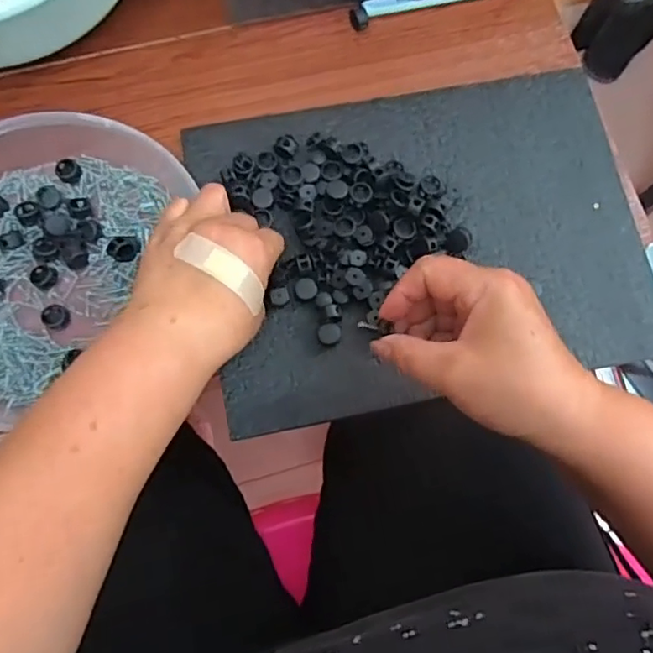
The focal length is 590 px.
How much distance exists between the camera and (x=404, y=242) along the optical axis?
0.436 meters

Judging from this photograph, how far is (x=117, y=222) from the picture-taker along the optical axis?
1.479 feet

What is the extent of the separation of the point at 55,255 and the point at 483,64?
0.381 meters

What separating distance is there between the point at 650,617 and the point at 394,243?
28.8cm

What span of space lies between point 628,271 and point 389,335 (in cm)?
23.5

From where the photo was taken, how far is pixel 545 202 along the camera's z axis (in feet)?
1.521

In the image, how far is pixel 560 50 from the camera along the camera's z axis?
51.1cm

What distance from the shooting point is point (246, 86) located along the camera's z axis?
50.0 cm

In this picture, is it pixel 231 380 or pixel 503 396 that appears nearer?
pixel 503 396

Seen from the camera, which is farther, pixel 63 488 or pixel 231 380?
pixel 231 380

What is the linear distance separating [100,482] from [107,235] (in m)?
0.235

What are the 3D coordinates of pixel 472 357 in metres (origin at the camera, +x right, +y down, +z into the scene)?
(0.074, 0.015, 0.298)

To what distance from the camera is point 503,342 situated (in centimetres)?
29.4

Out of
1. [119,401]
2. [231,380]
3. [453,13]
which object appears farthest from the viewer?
[453,13]

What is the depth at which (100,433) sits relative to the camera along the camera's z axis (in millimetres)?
276

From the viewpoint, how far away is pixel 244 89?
0.498 meters

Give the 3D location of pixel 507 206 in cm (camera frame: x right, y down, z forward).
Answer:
(14.2, -9.5, 46.3)

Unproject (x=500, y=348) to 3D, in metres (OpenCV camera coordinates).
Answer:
(0.087, 0.011, 0.294)

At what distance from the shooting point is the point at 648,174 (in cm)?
110.9

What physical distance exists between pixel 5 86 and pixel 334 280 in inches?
13.79

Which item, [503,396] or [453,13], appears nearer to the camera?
[503,396]

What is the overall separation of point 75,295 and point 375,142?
258mm

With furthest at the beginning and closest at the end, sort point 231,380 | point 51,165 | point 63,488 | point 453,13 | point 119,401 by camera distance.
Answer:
point 453,13
point 51,165
point 231,380
point 119,401
point 63,488
